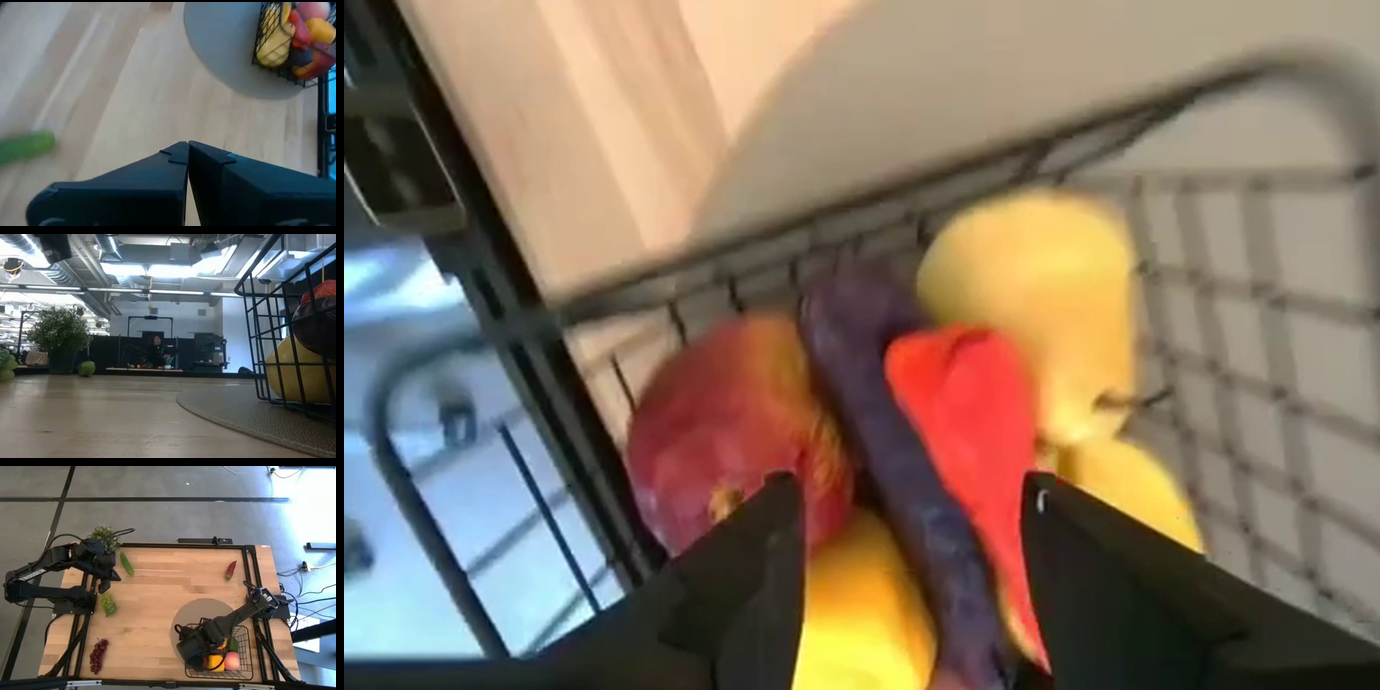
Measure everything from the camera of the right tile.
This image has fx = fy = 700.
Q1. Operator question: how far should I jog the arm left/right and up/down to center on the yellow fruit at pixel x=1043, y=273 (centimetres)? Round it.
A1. right by 5 / up by 2

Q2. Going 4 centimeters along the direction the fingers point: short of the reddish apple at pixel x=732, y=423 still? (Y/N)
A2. Y

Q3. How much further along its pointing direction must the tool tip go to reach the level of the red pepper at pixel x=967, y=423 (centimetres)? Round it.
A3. 7

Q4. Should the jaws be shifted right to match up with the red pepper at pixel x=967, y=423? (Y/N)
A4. Y

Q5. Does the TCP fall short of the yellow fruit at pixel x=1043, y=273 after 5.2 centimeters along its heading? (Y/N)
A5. Y

